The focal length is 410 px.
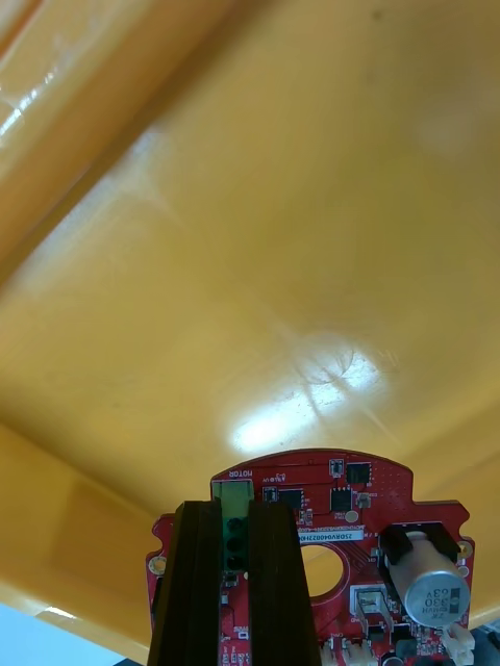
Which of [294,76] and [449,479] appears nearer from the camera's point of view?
[294,76]

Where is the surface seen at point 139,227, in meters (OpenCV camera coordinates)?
(-0.042, -0.039, 0.169)

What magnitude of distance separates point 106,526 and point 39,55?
8.90 inches

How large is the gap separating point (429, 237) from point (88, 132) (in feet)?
0.461

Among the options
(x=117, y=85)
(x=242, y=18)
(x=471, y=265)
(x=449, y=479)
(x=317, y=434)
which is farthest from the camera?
(x=449, y=479)

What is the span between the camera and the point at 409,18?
0.455 feet

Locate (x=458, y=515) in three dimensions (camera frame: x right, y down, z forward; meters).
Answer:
(0.064, 0.056, 0.118)

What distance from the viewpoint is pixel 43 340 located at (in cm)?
19.2

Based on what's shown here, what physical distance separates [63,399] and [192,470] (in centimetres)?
8.4

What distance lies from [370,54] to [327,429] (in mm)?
175

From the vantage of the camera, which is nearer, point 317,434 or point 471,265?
point 471,265

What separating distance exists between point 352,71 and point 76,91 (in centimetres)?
10.1

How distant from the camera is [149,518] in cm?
25.5

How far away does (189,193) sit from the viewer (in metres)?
0.163

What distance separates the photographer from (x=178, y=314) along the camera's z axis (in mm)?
189

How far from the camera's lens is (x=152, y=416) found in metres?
0.217

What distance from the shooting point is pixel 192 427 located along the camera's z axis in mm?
222

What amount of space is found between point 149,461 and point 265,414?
73 millimetres

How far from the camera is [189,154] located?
15.6cm

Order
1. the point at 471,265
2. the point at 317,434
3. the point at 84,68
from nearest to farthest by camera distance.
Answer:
the point at 84,68 → the point at 471,265 → the point at 317,434

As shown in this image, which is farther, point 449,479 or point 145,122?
point 449,479

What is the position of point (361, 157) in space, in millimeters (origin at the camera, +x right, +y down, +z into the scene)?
(48, -65, 160)

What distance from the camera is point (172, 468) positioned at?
0.237 m
